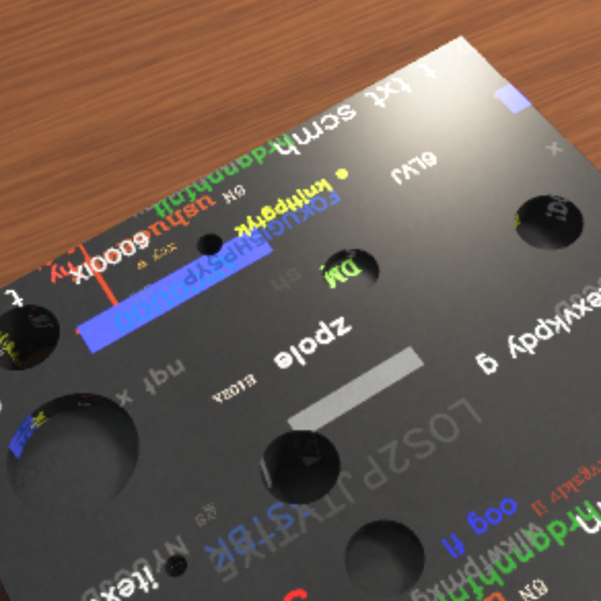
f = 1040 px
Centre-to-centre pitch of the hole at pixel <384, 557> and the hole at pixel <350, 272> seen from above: 80 mm
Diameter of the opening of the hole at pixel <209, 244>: 8 mm
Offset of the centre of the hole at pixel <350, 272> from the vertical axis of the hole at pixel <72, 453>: 87 mm
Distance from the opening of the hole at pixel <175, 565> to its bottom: 7 mm
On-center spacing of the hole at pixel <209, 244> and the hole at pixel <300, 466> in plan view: 73 mm
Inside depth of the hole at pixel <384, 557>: 7 mm
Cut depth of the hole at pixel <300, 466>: 17 mm
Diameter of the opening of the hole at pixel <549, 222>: 18 mm
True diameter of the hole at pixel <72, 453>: 35 mm
